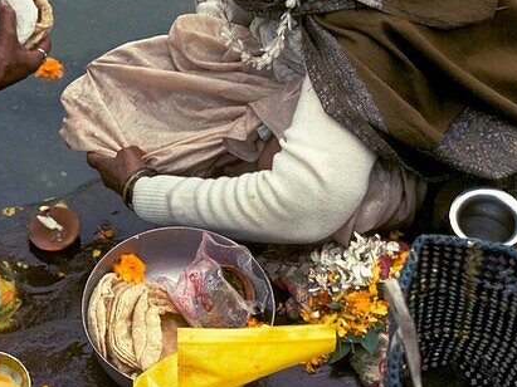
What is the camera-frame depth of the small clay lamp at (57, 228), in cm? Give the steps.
Opposite edges: (27, 228), (80, 228)
True size across the line of sight ~ 15.1 cm
Size in the image = 80 - 27 = 53 px
Focal length ~ 1160 px
Depth = focal length * true size / size in the image = 1160 * 15.1 / 53 = 330.5 cm
